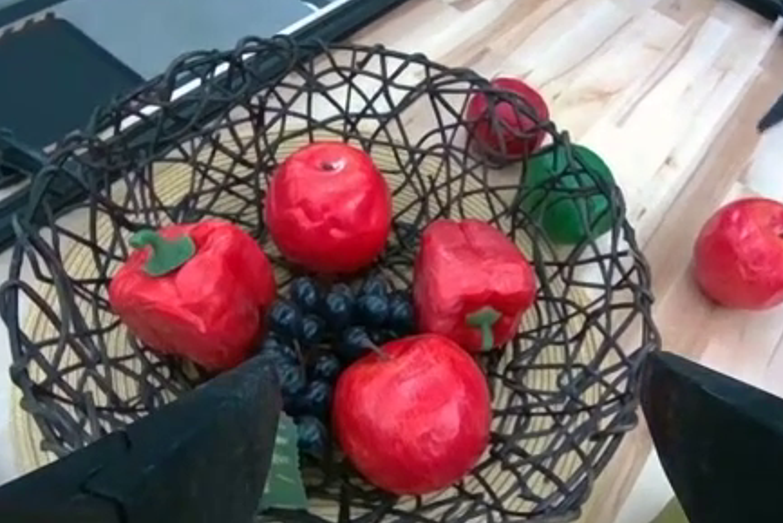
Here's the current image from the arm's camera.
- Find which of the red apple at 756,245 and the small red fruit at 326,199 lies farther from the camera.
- The red apple
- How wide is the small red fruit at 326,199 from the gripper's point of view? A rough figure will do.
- 0.07 meters
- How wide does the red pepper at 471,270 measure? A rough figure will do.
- 0.07 meters
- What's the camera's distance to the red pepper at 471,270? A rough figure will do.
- 0.33 meters
